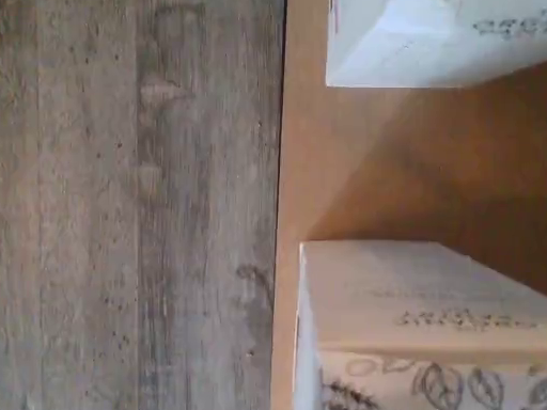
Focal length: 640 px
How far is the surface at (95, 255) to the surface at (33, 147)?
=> 7.0cm
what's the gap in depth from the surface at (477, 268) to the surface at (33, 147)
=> 15.0cm
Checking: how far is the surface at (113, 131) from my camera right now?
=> 36.7cm
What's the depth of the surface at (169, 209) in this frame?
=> 37.2cm
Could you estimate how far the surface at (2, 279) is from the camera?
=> 37.3cm
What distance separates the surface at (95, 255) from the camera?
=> 37.3cm
